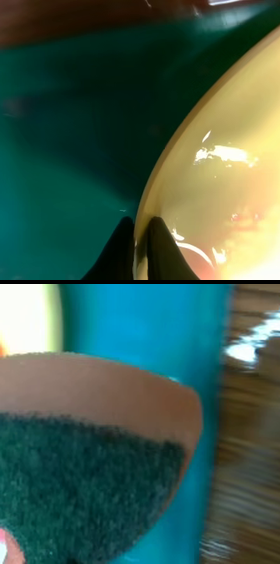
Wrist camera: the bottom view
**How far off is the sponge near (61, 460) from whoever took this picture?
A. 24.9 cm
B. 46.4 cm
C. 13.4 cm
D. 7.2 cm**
D.

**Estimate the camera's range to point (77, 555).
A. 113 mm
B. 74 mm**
B.

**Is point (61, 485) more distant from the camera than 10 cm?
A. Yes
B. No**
B.

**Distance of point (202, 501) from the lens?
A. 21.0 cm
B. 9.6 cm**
A.

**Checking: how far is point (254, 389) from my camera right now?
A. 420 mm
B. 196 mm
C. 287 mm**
B.

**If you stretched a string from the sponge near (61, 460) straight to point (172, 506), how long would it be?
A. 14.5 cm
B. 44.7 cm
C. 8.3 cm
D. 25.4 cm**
A.

